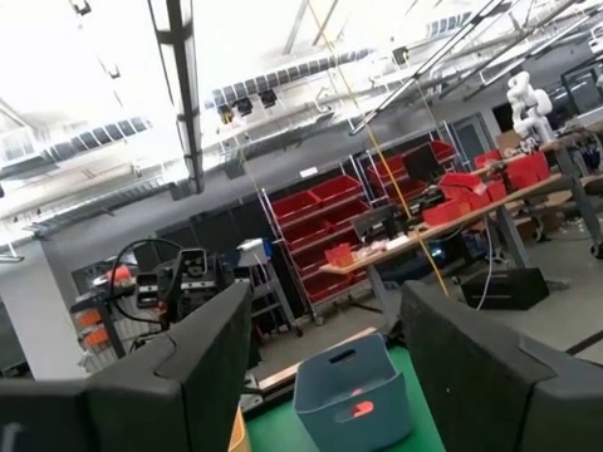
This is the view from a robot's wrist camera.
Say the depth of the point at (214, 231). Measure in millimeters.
It's roughly 4376 millimeters from the lens.
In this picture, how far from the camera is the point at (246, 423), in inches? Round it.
The depth is 28 inches.
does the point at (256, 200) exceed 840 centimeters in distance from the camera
no
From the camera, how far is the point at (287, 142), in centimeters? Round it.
It's 464 centimeters away.
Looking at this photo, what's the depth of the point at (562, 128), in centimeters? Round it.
The depth is 309 centimeters.
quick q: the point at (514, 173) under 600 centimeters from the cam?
yes
